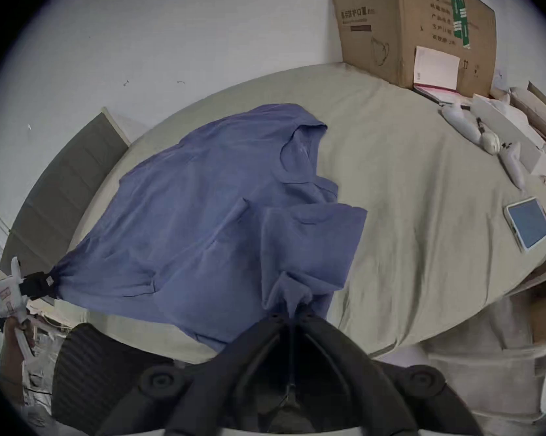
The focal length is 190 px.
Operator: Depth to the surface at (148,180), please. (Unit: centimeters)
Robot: 36.7 centimeters.
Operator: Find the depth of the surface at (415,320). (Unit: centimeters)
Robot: 11.3 centimeters.
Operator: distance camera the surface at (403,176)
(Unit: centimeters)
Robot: 20.3 centimeters.
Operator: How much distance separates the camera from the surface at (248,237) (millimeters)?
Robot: 213 millimeters.
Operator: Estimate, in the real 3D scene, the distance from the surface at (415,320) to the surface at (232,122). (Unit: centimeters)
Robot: 45.9 centimeters.
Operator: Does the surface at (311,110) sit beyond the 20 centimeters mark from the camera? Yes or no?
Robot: Yes.
